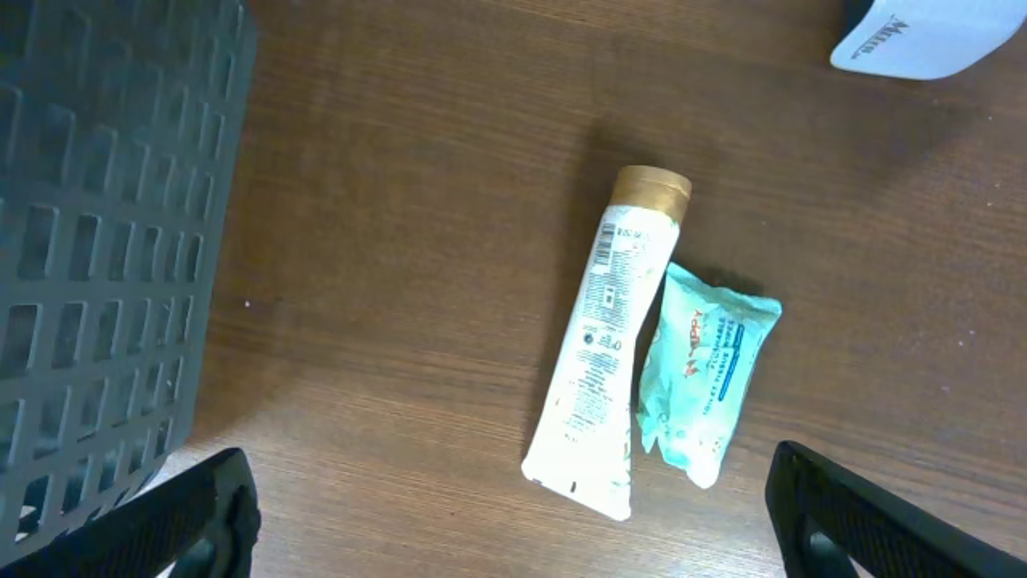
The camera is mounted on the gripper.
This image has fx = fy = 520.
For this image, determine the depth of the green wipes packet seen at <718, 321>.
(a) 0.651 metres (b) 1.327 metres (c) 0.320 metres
(c) 0.320 metres
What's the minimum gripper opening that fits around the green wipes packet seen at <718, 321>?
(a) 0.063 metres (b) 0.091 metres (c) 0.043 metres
(a) 0.063 metres
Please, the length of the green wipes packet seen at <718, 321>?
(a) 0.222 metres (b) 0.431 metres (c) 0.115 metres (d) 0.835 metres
(c) 0.115 metres
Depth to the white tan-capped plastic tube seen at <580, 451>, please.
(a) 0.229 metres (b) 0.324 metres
(b) 0.324 metres
